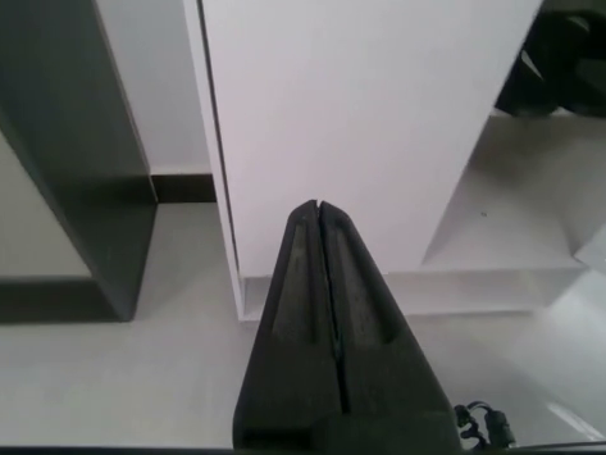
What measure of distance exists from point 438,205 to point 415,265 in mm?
95

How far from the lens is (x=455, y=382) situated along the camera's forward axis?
1.614ft

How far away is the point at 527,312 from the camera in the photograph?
54.9 cm

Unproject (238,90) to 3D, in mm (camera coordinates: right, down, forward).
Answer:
(-42, -89, 272)

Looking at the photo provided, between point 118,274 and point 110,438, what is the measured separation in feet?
0.57

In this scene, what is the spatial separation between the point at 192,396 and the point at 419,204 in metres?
0.32

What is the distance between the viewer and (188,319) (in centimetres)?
50.9

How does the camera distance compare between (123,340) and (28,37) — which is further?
(123,340)

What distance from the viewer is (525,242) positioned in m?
0.48

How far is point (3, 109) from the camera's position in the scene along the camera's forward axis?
0.27 meters

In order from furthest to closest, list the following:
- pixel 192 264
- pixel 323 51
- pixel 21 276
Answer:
pixel 192 264, pixel 21 276, pixel 323 51

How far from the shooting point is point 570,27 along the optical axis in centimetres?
39.1

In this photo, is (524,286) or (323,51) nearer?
(323,51)

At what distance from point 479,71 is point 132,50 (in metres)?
0.37

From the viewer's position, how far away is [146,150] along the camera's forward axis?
0.56 m

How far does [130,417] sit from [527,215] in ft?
1.65

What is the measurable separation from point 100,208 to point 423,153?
0.32m

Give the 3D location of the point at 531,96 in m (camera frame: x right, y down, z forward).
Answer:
(0.191, -0.110, 0.359)

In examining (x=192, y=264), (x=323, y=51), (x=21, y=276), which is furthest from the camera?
(x=192, y=264)

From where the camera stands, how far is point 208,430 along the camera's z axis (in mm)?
437

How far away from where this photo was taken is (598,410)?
0.48m

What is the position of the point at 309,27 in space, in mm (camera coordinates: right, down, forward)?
(3, -116, 244)
